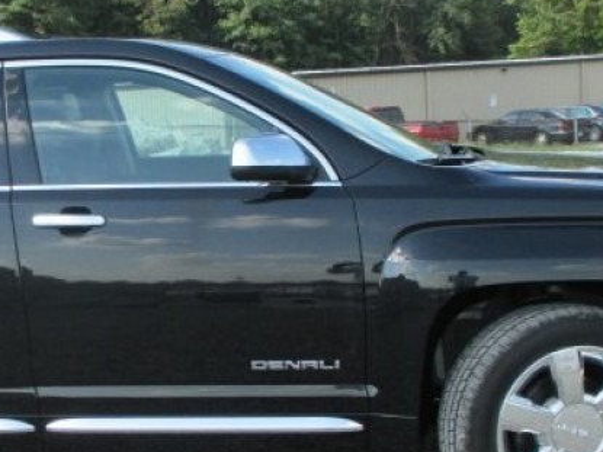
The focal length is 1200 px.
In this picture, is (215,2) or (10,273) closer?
(10,273)

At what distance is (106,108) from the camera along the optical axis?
429 centimetres

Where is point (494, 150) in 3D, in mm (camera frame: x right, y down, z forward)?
(791, -309, 5169)

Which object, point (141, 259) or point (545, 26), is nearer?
point (141, 259)

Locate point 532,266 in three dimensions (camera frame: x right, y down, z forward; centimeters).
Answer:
(75, 14, 406)

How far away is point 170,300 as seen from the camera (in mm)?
4036

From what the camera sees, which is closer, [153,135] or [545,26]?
[153,135]

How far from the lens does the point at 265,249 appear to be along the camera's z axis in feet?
13.3

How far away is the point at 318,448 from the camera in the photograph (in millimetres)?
4090

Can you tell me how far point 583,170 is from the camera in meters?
4.46

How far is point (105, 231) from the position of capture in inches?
160

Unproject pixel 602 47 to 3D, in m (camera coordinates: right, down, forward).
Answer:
(18.51, -11.03, 78.97)

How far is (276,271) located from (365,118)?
0.93 m

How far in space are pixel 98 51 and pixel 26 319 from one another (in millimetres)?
1005

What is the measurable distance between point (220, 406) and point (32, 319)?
2.34ft

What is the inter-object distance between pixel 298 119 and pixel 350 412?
1028mm

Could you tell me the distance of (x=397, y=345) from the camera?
13.3 ft

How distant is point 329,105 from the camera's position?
14.9ft

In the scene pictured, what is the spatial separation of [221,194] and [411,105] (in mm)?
51925

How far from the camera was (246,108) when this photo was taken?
13.9 ft

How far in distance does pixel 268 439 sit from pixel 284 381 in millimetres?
205
